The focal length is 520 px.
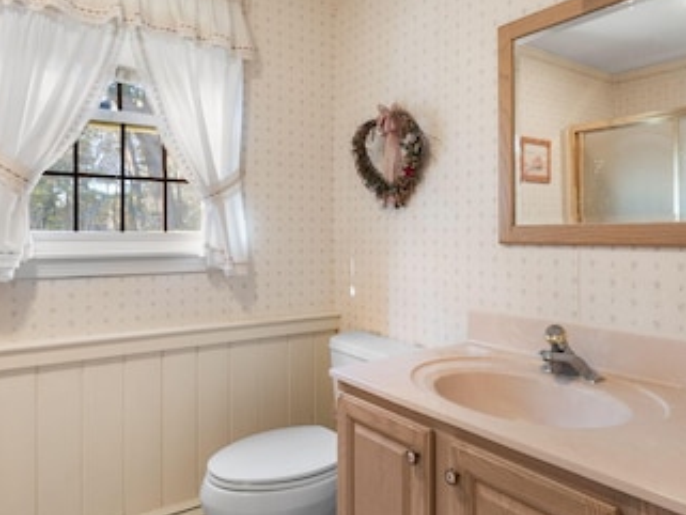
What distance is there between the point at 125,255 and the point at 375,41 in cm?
132

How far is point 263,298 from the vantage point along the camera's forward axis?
225cm

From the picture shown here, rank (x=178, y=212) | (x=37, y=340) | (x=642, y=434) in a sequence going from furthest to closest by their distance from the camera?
(x=178, y=212), (x=37, y=340), (x=642, y=434)

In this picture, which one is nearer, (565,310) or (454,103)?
(565,310)

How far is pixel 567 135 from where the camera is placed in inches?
57.9

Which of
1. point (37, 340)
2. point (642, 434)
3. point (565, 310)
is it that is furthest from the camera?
point (37, 340)

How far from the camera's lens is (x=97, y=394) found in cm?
189

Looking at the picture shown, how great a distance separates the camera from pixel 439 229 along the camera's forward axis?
1.90 meters

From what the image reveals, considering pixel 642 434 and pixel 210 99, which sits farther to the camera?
pixel 210 99

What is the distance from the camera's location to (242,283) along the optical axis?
2.20 metres

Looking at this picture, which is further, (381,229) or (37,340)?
(381,229)

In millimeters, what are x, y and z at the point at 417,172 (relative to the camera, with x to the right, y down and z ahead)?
(287, -332, 1937)

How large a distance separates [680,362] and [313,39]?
190cm

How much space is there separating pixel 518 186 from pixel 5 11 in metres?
1.73

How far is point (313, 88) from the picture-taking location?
91.6 inches

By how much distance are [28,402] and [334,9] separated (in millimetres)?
2018

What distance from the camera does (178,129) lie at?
197cm

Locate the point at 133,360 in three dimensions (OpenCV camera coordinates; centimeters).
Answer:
(-77, 37, 195)

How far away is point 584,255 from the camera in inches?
57.5

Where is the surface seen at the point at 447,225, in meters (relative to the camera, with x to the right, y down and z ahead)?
(0.38, -0.12, 1.86)

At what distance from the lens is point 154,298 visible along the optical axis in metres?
2.01

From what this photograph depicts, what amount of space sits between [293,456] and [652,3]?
168cm

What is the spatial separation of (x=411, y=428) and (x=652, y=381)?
0.64m
